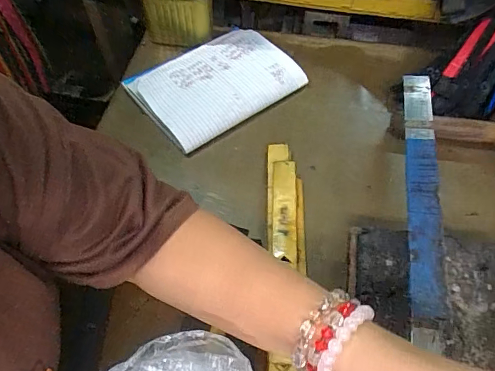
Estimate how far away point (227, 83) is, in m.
0.539
